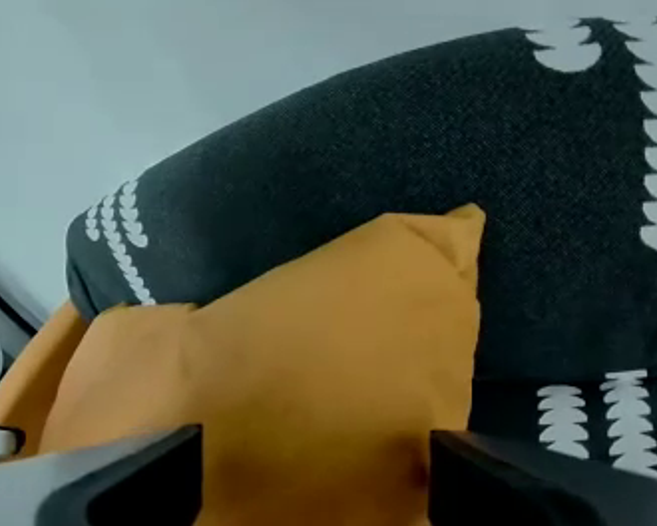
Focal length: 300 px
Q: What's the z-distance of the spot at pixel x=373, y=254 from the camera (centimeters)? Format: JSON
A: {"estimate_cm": 16.7}
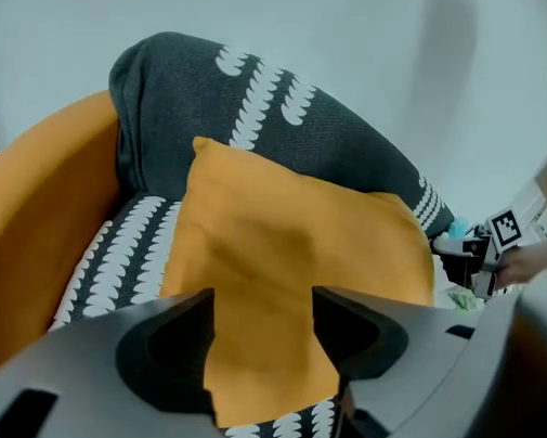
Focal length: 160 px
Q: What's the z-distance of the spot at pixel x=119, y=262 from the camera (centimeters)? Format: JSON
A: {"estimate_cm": 18.5}
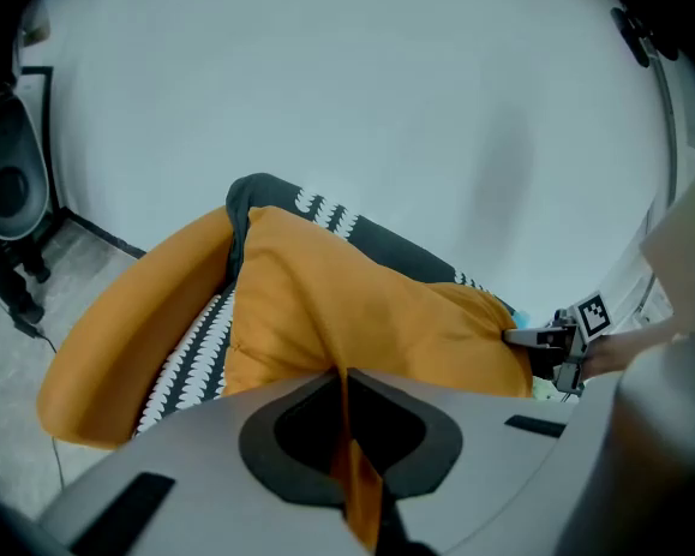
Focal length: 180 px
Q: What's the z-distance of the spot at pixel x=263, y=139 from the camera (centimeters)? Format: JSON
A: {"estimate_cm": 39.0}
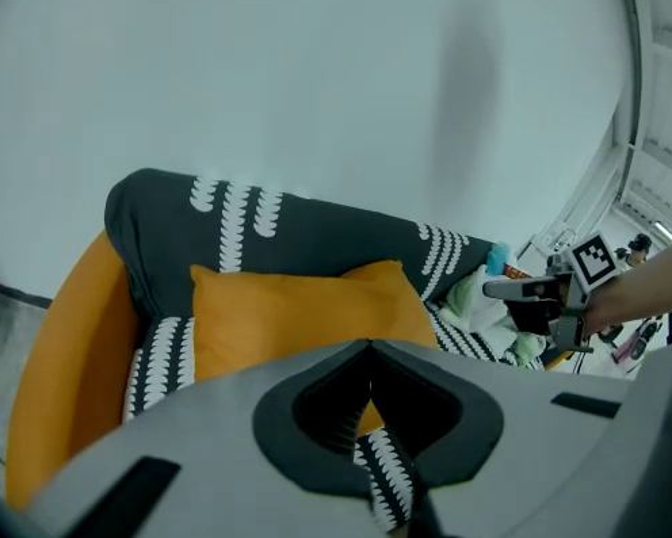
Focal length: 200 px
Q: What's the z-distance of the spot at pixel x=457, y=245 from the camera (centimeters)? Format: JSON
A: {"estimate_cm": 66.6}
